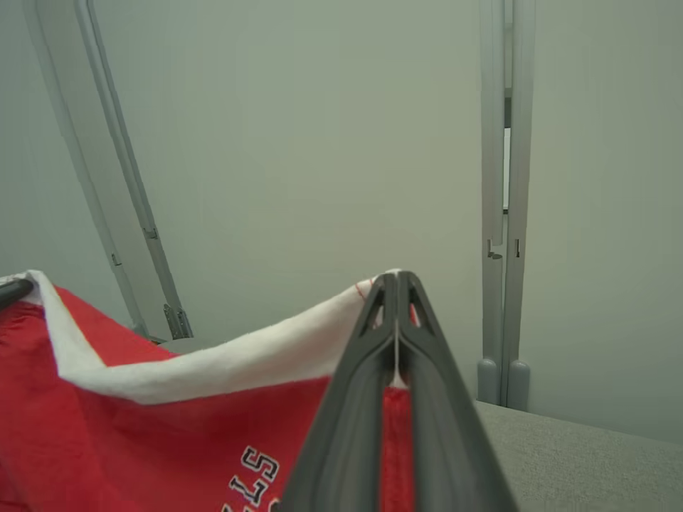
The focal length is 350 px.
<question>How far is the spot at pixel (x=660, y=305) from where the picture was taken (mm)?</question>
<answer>463</answer>
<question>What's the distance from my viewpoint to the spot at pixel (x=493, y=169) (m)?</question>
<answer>0.526</answer>
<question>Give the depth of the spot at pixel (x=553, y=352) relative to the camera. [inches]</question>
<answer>22.7</answer>
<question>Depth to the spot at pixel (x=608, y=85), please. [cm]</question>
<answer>41.4</answer>
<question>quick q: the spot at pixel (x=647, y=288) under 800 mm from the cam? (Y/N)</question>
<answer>Y</answer>
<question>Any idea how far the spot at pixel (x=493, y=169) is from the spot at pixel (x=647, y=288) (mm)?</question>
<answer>292</answer>
